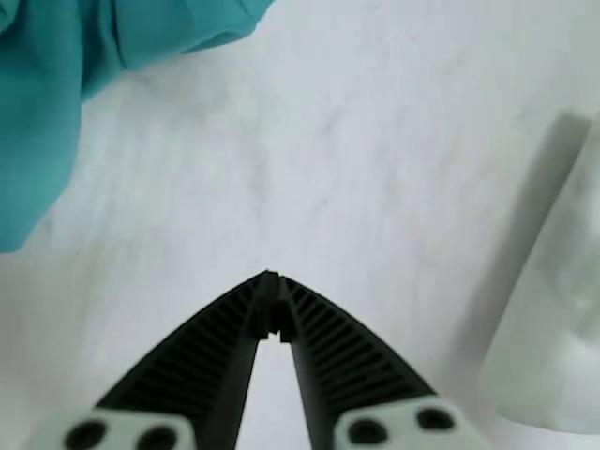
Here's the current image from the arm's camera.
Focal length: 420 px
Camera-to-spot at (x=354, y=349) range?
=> Approx. 98mm.
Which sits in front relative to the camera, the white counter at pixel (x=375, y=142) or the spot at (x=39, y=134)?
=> The spot at (x=39, y=134).
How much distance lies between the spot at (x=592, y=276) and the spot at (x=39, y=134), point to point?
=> Approx. 222mm.
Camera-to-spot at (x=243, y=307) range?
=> Approx. 115mm.
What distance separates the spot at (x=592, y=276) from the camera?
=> Approx. 186mm.
